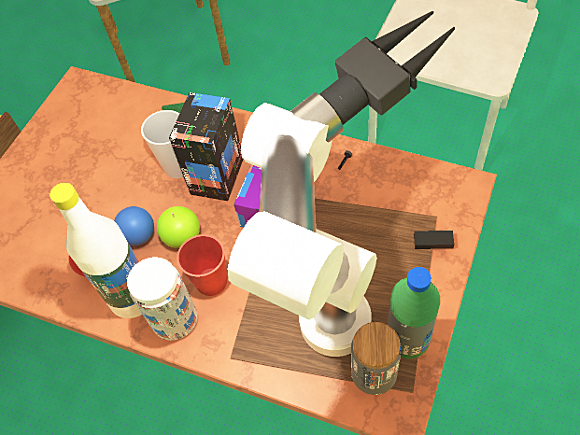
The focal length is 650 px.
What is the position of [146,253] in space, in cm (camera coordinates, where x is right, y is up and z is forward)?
(-24.4, -6.1, 112.0)

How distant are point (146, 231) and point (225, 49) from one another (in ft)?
5.374

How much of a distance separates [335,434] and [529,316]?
69.1 cm

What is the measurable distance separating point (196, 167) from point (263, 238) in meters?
0.475

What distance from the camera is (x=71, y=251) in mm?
901

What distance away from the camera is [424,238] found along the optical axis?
1.071 meters

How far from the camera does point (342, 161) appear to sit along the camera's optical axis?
1180 mm

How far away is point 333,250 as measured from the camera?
648 millimetres

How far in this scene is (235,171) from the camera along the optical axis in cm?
117.8

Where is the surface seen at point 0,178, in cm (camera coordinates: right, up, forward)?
(-53.6, 7.2, 123.4)

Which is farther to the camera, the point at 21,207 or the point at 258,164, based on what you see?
the point at 21,207

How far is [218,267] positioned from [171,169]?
0.865 ft

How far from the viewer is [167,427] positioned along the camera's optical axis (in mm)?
1886

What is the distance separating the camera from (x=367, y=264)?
2.720 feet

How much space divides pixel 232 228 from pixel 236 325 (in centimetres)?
18.2

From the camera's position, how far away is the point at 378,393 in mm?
942

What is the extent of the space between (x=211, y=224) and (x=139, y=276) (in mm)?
237

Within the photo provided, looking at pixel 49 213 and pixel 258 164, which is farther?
pixel 49 213

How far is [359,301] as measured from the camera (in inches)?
34.33

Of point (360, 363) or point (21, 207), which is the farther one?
point (21, 207)

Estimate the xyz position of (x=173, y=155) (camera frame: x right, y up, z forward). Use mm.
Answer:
(-201, 107, 1134)
